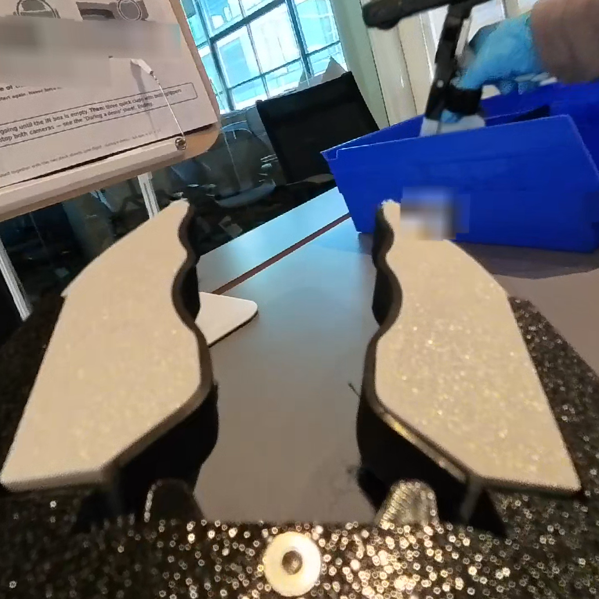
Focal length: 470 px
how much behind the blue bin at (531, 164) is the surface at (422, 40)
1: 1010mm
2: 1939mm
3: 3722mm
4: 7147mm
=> 3
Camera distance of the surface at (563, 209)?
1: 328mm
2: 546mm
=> 1
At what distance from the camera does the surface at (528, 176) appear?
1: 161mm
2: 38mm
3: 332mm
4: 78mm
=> 3
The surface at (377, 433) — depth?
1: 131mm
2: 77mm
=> 2
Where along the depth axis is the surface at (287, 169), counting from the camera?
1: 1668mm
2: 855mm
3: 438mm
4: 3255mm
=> 1
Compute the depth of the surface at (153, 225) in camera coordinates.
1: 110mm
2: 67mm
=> 1
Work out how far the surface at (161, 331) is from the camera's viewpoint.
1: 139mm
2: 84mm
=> 2
